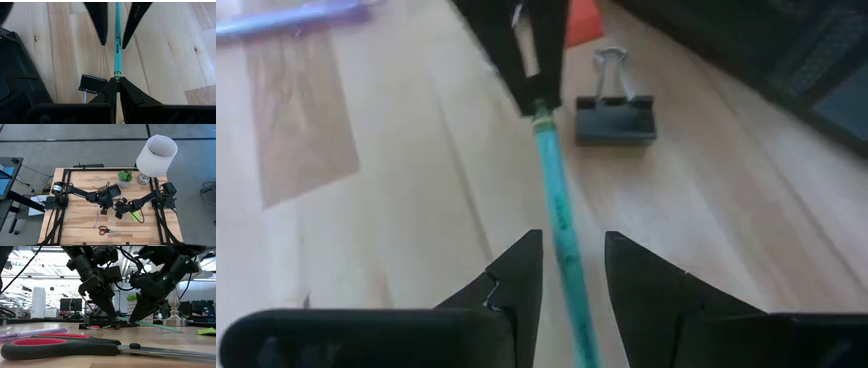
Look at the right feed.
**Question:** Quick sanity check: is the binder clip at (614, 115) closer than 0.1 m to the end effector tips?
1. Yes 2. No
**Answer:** 1.

